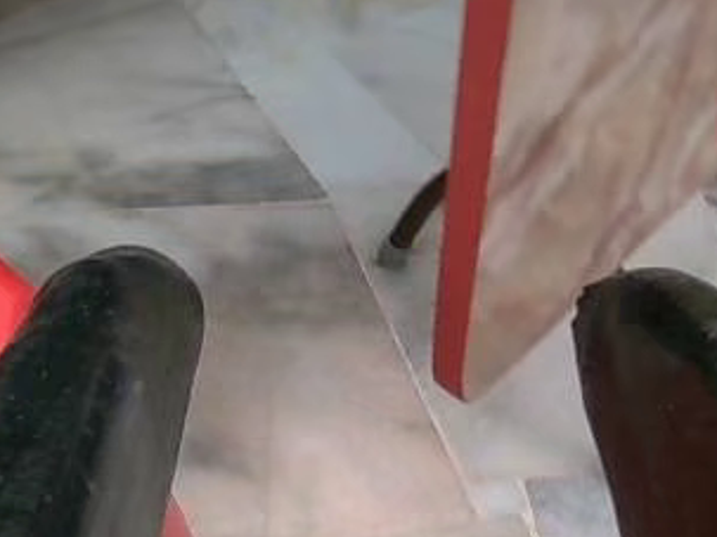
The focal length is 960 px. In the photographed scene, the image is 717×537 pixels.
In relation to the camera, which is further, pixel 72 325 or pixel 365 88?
pixel 365 88

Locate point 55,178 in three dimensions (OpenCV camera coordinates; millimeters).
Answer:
(-278, -82, 874)

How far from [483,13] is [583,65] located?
66 millimetres

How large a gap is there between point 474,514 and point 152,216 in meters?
0.387

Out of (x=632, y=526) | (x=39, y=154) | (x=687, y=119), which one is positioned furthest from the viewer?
(x=39, y=154)

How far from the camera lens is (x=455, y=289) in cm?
39.1

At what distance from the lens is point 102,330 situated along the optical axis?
7.4cm

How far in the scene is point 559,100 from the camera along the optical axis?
350mm

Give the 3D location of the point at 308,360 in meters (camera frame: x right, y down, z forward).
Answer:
(-0.040, 0.074, 0.762)

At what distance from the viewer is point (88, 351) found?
71 millimetres

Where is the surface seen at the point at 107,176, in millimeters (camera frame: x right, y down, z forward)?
(-231, -85, 880)

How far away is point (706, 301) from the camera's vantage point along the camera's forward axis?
8.2cm

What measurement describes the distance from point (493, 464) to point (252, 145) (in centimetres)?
39.2

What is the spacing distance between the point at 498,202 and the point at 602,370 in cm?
26.4

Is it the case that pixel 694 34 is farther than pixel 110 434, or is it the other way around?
pixel 694 34

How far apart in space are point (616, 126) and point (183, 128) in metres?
0.593

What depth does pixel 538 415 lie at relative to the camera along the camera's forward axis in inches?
29.00

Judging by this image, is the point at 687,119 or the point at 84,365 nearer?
the point at 84,365

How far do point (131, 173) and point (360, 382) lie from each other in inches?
12.06

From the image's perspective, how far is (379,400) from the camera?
0.739m

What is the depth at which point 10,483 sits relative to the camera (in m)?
0.059

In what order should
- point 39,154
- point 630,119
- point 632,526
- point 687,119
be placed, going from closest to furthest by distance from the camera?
point 632,526 → point 630,119 → point 687,119 → point 39,154

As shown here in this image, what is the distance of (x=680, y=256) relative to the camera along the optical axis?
2.800ft
